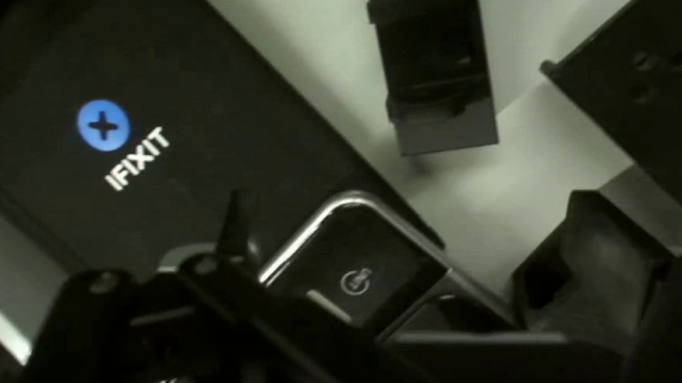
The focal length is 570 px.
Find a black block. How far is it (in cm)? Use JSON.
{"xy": [433, 41], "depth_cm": 19.3}
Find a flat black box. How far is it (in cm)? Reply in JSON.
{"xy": [139, 80], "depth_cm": 21.8}
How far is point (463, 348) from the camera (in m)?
0.094
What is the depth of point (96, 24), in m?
0.214
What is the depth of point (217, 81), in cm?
21.8
